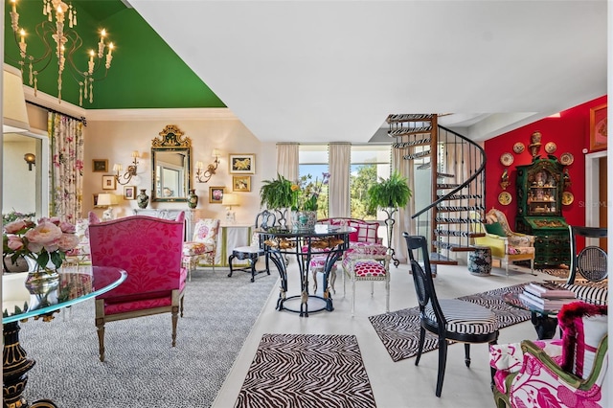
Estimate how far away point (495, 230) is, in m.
5.227
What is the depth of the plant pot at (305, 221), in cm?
326.0
